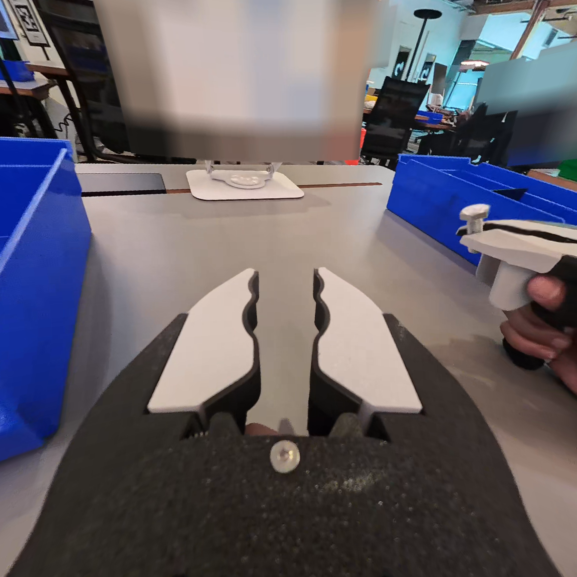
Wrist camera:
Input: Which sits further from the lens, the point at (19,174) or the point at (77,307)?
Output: point at (19,174)
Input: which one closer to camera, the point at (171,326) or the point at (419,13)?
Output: point at (171,326)
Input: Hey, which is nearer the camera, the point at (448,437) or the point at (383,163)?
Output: point at (448,437)
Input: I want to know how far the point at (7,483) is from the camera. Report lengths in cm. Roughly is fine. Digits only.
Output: 13
